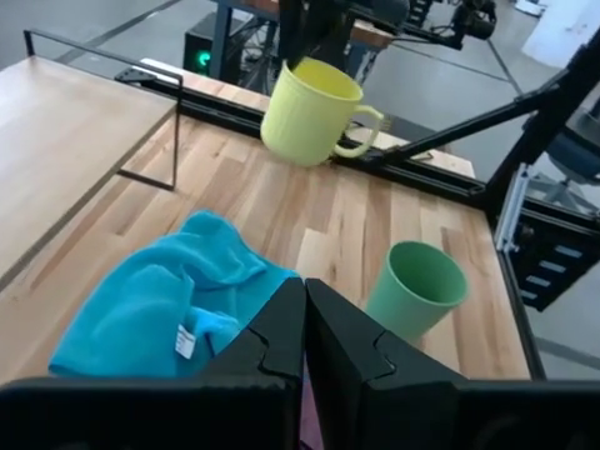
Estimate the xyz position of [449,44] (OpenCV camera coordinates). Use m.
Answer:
(0.586, -0.711, 1.632)

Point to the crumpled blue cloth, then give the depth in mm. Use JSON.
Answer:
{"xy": [176, 311], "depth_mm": 383}

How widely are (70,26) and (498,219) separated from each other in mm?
3279

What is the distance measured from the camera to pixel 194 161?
65.6cm

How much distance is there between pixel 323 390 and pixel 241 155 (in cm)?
64.9

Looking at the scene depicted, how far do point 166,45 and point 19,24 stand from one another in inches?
39.71

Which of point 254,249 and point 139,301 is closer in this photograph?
point 139,301

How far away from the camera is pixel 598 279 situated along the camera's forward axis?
7.615 feet

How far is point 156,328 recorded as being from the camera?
380mm

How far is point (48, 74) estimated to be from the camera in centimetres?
46.2

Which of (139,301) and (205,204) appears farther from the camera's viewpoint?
(205,204)

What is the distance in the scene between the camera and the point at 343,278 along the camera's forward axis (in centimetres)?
55.6

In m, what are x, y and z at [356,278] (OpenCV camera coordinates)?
(0.077, 0.073, 0.563)

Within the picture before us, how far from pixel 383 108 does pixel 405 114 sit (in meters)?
0.175

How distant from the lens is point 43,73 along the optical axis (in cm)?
46.1

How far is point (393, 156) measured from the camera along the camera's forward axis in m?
0.758

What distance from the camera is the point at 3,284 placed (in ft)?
0.868

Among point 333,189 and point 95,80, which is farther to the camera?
point 333,189
